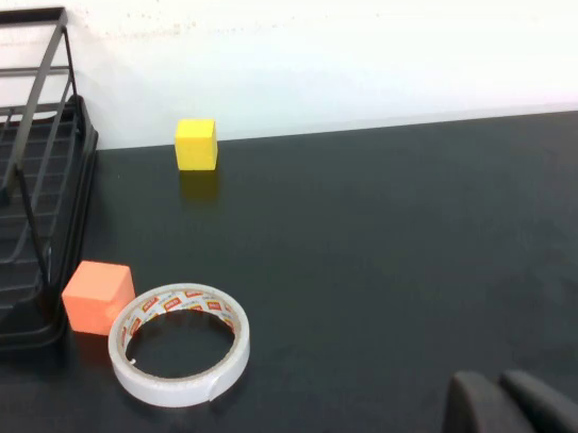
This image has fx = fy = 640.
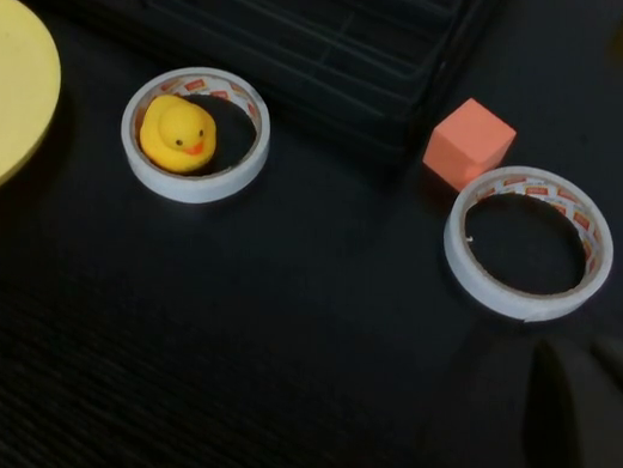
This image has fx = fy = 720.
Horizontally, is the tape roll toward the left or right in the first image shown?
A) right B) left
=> B) left
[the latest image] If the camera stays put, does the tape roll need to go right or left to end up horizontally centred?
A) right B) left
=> B) left
